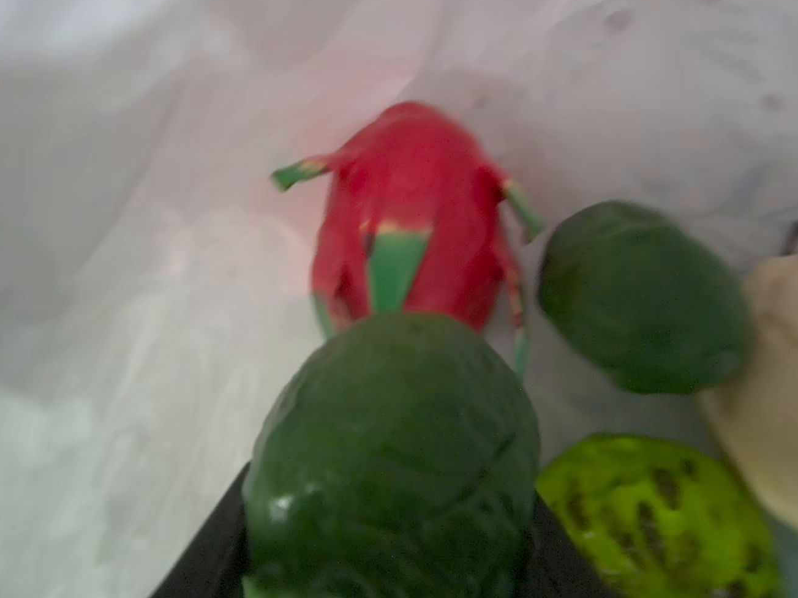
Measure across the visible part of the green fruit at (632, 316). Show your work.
Actual size ≈ 5.5 cm
Opposite edges: (593, 362), (698, 242)
Size in pixels = sqrt((698 - 593)^2 + (362 - 242)^2) = 159 px
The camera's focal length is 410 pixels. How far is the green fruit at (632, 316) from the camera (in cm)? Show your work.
Distance = focal length * actual size / size in pixels = 410 * 5.5 / 159 = 14.2 cm
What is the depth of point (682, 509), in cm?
12.6
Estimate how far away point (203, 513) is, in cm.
23.2
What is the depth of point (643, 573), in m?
0.12
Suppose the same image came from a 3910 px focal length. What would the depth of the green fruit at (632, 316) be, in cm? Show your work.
Distance = focal length * actual size / size in pixels = 3910 * 5.5 / 159 = 135.3 cm
